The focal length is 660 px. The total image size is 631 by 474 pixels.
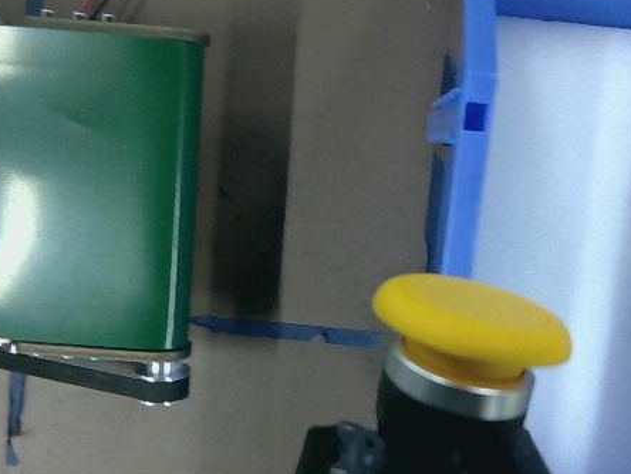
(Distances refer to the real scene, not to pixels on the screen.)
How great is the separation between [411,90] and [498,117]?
2.07 inches

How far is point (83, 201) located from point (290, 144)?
0.383ft

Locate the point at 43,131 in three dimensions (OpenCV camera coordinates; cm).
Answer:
(-12.8, -5.0, 32.3)

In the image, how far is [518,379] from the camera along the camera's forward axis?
0.142 metres

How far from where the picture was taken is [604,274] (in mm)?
354

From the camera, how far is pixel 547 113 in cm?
34.5

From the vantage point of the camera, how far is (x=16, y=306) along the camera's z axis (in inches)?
13.14

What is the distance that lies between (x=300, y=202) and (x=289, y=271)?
0.134 ft

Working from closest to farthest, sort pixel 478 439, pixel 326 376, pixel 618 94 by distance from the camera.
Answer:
pixel 478 439 < pixel 618 94 < pixel 326 376

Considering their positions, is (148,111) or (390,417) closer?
(390,417)

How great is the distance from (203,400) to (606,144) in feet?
0.904

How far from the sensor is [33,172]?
12.83 inches

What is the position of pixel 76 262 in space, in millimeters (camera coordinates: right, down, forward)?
(-115, 12, 329)

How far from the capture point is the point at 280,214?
38.6cm

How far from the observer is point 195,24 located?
376mm

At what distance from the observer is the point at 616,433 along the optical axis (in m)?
0.364

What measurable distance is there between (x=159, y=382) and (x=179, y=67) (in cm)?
15.2

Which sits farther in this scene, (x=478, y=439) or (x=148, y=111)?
(x=148, y=111)

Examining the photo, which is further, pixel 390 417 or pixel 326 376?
pixel 326 376

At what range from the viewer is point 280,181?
38.4 cm

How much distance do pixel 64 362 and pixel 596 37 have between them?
0.323 metres

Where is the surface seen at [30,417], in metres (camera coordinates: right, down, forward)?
(-0.174, 0.110, 0.420)

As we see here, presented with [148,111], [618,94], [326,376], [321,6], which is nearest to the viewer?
[148,111]
